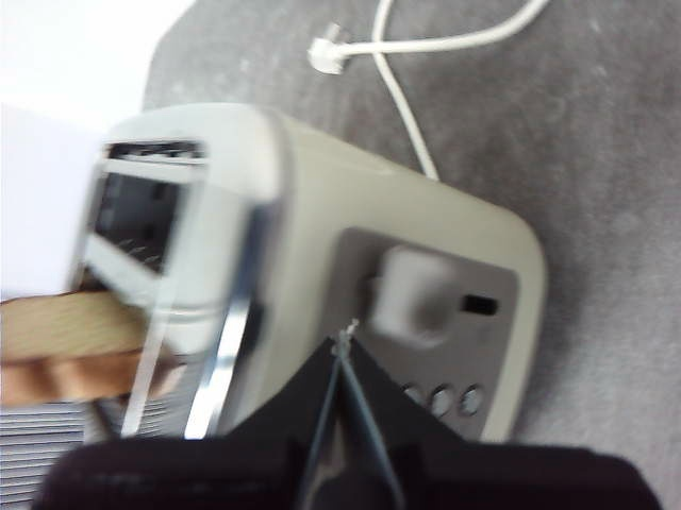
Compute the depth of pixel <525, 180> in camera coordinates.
roughly 10.9 in
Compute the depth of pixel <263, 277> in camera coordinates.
roughly 5.5 in
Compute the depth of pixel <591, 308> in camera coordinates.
roughly 9.3 in
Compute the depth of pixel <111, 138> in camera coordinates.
roughly 11.2 in
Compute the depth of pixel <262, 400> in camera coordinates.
roughly 5.7 in
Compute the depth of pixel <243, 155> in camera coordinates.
roughly 6.1 in
